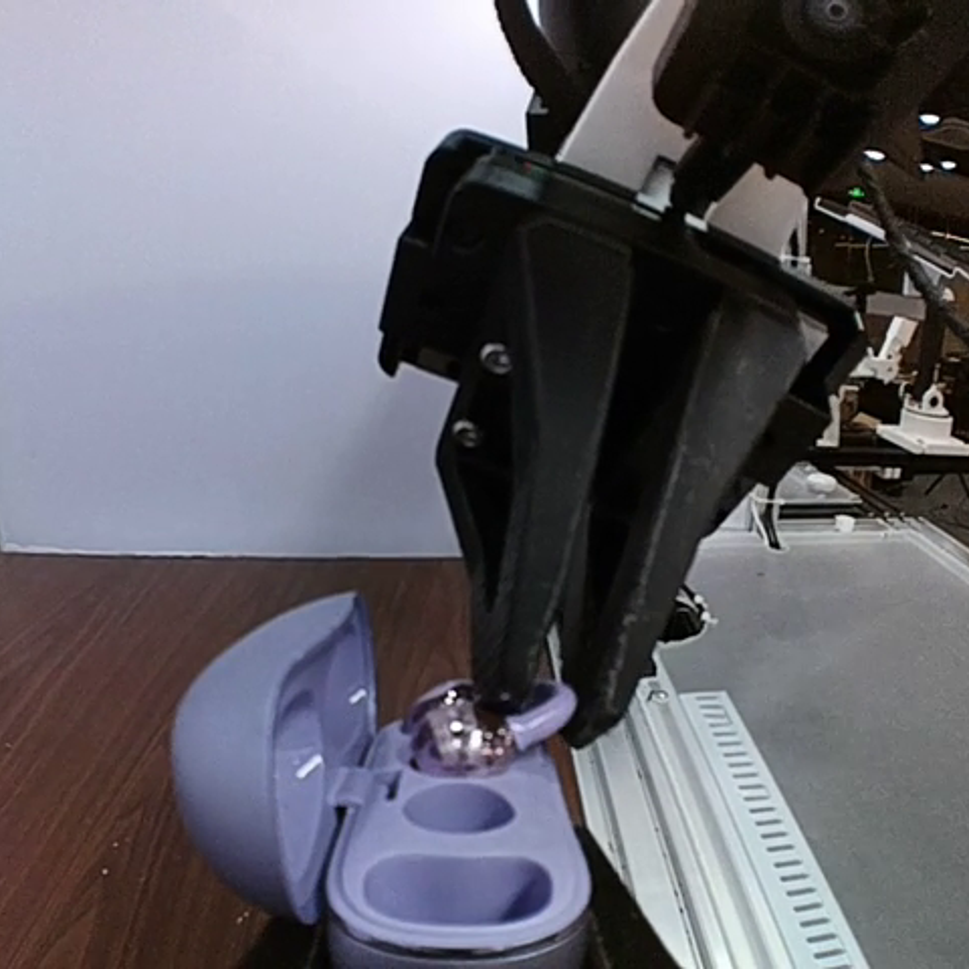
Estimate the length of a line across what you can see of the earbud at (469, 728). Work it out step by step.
True size: about 2.2 cm
Endpoints: (404, 728), (562, 728)
Apparent size = 562 - 404 = 158 px
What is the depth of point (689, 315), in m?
0.117
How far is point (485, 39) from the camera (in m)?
0.614
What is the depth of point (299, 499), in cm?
78.6
